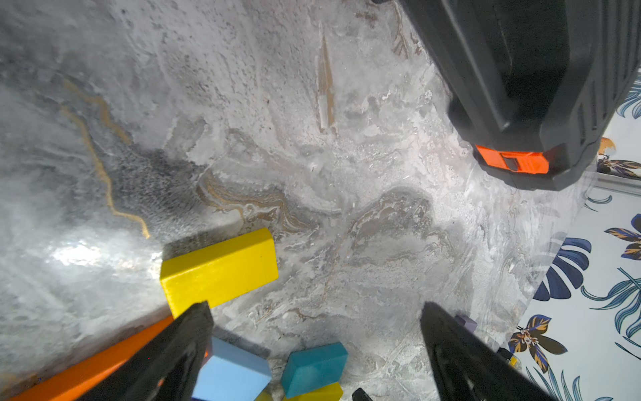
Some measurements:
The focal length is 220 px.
A grasp on the yellow block seen at [219, 272] requires a jaw opening of about 1.3 inches.
In this image, the depth of the yellow block seen at [219, 272] is roughly 4.9 inches.
